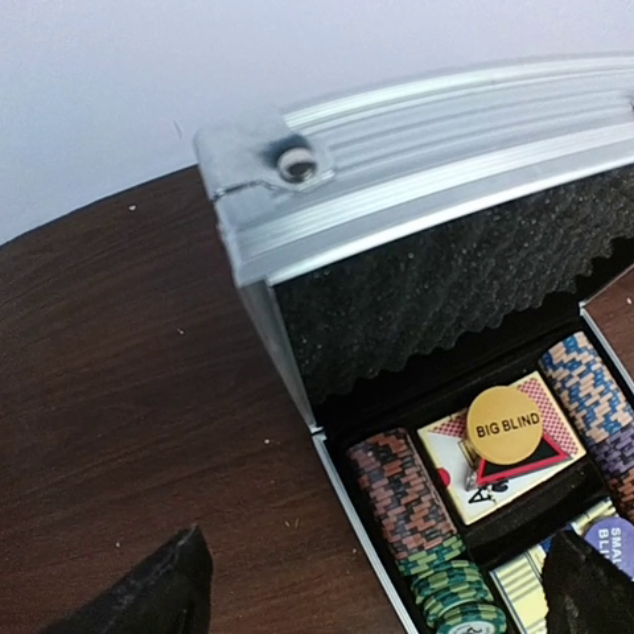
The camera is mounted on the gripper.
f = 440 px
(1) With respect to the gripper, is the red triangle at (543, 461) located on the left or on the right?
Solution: right
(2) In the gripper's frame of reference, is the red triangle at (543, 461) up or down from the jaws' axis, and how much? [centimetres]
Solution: down 8.3 cm
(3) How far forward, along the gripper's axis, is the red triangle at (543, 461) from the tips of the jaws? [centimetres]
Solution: 12.5 cm
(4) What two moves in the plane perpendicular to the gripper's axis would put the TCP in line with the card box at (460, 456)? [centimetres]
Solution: right 5.0 cm; down 8.7 cm
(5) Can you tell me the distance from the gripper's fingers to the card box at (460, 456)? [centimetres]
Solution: 17.1 cm
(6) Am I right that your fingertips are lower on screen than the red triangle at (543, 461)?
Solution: yes
